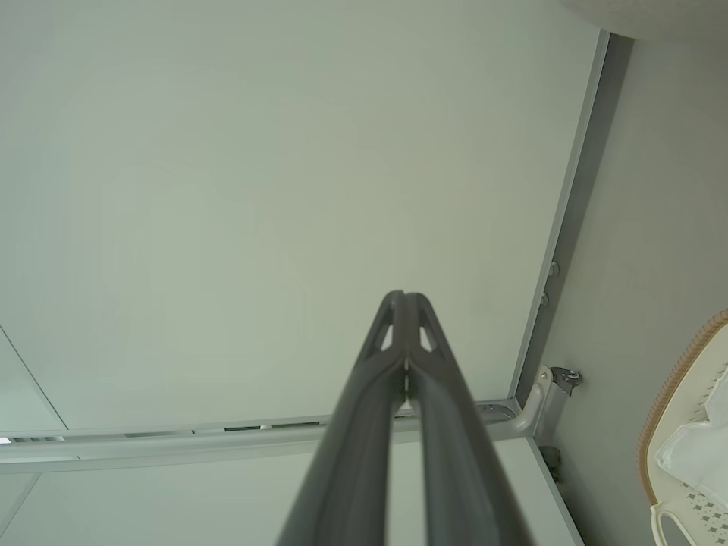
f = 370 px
(1) Hey, which is nearer the camera, point (123,157) or point (657,203)? Use a full sentence.
Solution: Of point (123,157) and point (657,203), the camera is closer to point (657,203).
(2) Depth check: is point (406,136) in front of point (249,499) from the camera's point of view?
Solution: yes
(3) please estimate depth for point (189,31)
Use a full sentence.
Solution: The distance from the camera to point (189,31) is 567 millimeters.
(4) Please tell me the depth of point (272,38) as seen from the camera. Use a full sentence.
Solution: Point (272,38) appears at a camera distance of 576 millimeters.
